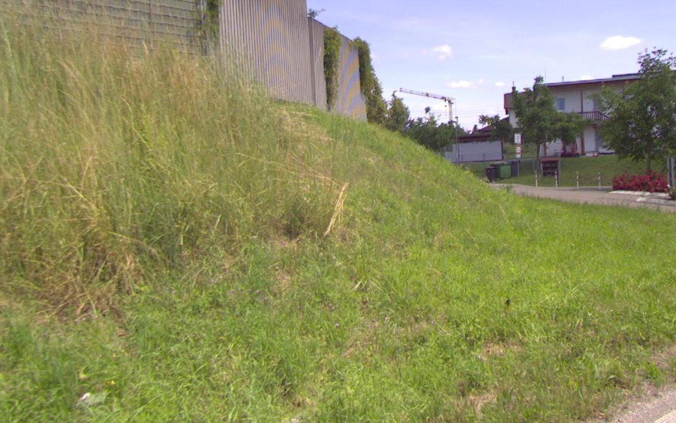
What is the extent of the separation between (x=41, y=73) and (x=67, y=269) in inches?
119

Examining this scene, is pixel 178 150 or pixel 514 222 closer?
pixel 178 150

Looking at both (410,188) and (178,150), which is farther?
(410,188)

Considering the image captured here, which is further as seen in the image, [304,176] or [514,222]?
[514,222]

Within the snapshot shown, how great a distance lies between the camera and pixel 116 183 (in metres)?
4.64

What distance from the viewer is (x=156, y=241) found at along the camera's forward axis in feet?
16.4

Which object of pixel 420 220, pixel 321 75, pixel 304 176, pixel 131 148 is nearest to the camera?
pixel 131 148

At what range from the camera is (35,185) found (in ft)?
14.1

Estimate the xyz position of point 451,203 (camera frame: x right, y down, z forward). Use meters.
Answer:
(1.79, -0.12, 9.36)

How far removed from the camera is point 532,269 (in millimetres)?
7537

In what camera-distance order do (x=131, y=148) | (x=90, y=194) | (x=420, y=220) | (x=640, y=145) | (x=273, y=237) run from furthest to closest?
(x=640, y=145) → (x=420, y=220) → (x=273, y=237) → (x=131, y=148) → (x=90, y=194)

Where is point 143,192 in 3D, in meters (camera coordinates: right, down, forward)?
(-1.60, -0.15, 4.89)

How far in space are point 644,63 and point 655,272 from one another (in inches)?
1211

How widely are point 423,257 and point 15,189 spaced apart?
4229 mm

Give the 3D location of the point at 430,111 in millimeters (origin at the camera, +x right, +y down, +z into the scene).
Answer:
(8582, -8882, 54403)

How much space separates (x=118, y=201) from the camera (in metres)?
4.61

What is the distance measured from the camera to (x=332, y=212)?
20.7 feet

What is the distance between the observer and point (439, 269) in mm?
6952

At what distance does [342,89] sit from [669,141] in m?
22.8

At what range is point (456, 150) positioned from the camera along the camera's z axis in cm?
5155

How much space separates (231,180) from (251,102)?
2546 millimetres

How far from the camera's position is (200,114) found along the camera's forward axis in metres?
6.34

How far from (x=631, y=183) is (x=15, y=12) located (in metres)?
32.0
